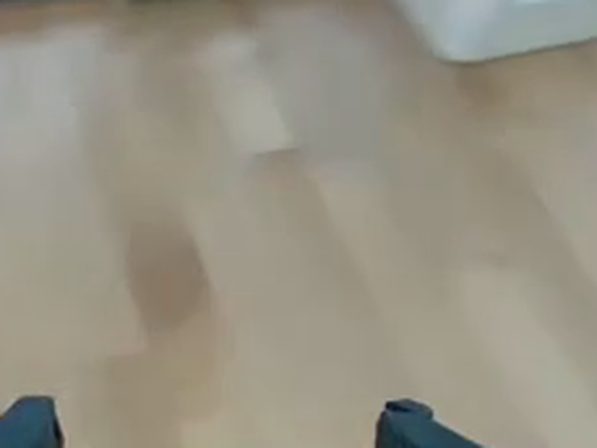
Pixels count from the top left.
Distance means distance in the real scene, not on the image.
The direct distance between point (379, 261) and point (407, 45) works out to 21 centimetres.
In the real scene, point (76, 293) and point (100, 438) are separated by 9 centimetres, point to point.
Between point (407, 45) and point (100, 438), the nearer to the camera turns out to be point (100, 438).
